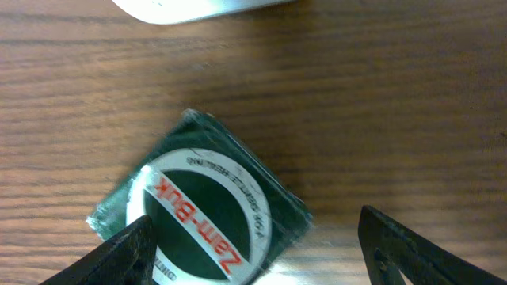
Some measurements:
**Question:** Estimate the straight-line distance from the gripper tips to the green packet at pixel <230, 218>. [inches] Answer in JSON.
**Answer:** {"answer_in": 0.4}

